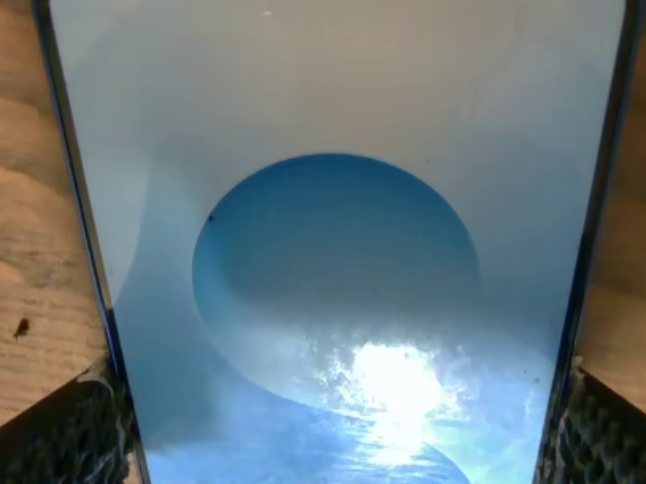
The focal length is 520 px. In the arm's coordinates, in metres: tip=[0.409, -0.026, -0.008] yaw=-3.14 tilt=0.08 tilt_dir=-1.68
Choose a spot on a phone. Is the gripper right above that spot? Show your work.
Phone: pixel (340, 94)
Going straight down, the gripper lands at: (341, 397)
Gap right in the image ≈ 0.000 m
Gap up in the image ≈ 0.056 m
Image right, in the arm's axes = (cos(yaw), sin(yaw)) = (cos(-3.14), sin(-3.14)) = (-1.000, -0.002)
Image up, in the arm's axes = (-sin(yaw), cos(yaw)) = (0.002, -1.000)
Move = gap right · image right + gap up · image up = 0.000 · (-1.000, -0.002) + 0.056 · (0.002, -1.000) = (0.000, -0.056) m
Target = tip + move = (0.409, -0.026) + (0.000, -0.056) = (0.409, -0.082) m
Distance to move = √(0.000² + (-0.056)²) = 0.056 m
Lined up (within 0.02 m)? 0.056 ≥ 0.02, so no
